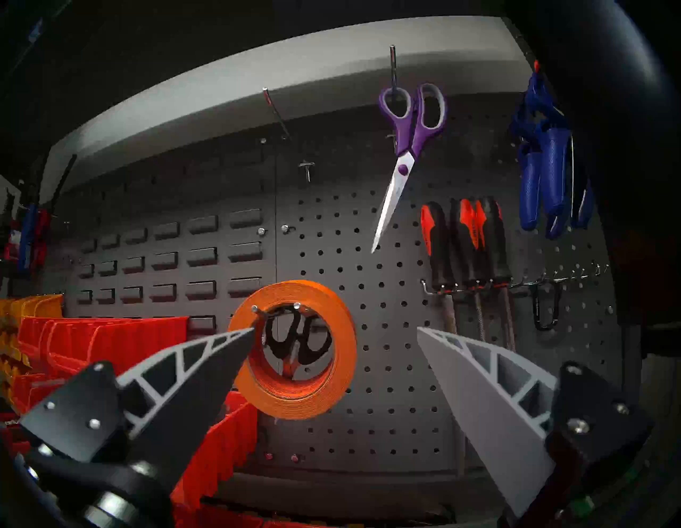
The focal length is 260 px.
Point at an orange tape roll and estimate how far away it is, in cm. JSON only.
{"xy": [280, 396], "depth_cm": 21.0}
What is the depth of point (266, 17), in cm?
36.4
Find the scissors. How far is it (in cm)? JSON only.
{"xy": [412, 132], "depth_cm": 26.0}
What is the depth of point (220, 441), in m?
0.226
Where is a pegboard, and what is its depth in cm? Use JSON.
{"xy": [393, 424], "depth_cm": 29.1}
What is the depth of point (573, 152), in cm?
19.6
